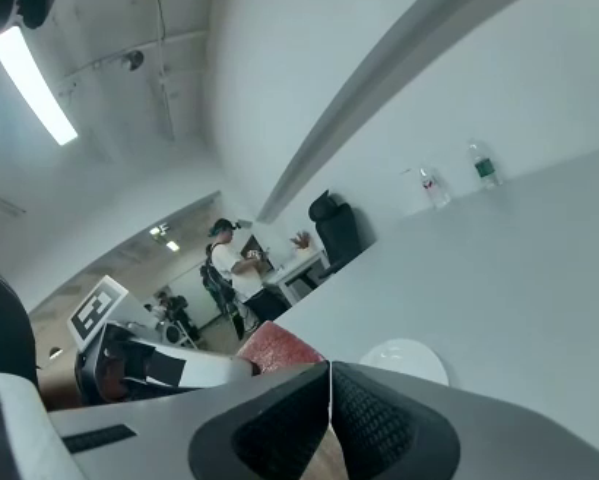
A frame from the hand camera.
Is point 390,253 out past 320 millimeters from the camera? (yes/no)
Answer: Yes.
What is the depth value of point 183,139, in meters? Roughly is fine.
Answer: It's roughly 2.89 meters from the lens.
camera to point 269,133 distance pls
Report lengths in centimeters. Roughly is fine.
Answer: Somewhere near 164 centimeters.
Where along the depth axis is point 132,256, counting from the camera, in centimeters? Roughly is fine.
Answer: 484 centimeters, roughly.
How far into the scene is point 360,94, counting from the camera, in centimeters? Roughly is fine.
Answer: Looks like 101 centimeters.
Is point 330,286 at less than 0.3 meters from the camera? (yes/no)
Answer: No.
